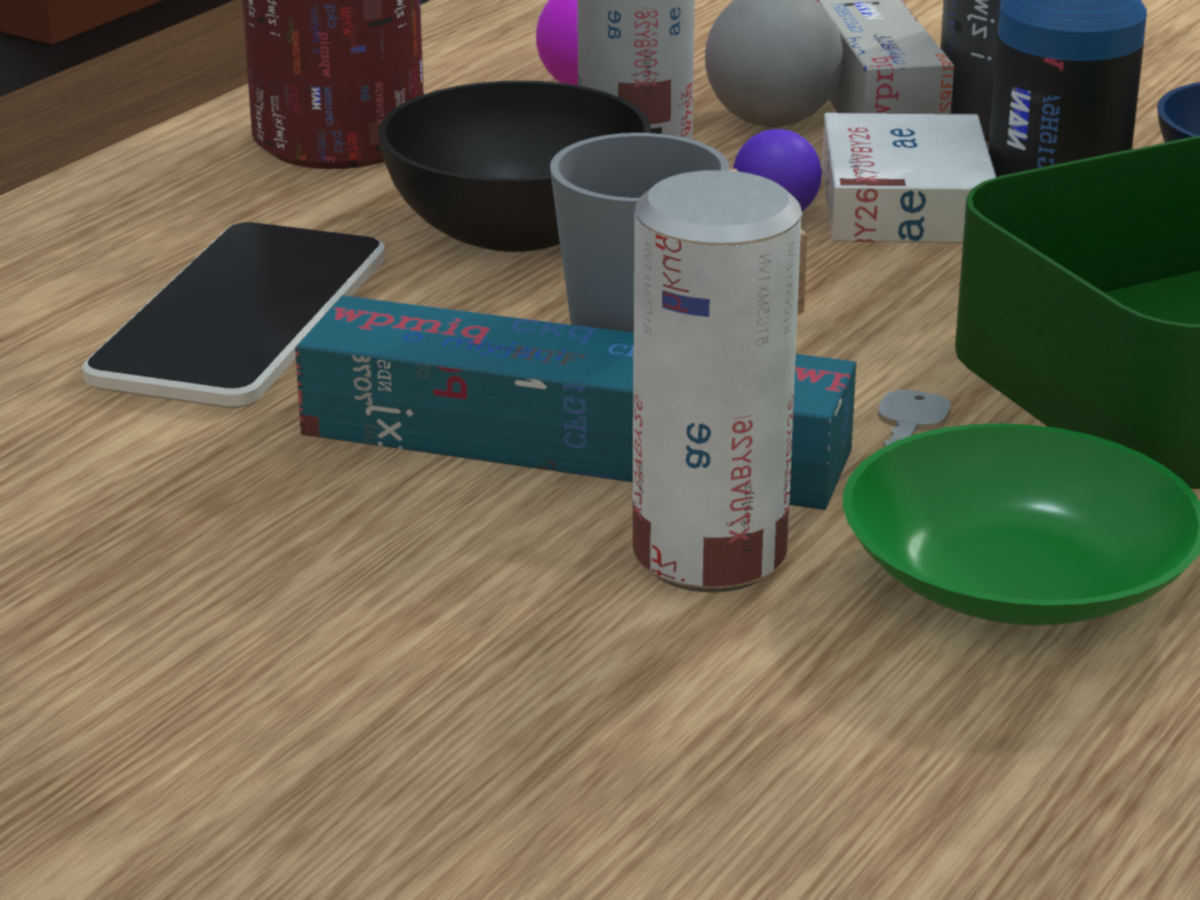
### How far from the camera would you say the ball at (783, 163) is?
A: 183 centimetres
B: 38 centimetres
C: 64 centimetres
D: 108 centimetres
D: 108 centimetres

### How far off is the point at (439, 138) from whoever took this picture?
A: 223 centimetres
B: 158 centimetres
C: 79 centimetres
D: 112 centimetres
D: 112 centimetres

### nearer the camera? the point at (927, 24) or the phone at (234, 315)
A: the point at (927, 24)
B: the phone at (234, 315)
B: the phone at (234, 315)

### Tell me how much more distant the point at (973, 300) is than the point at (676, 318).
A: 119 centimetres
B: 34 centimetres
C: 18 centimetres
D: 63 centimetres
C: 18 centimetres

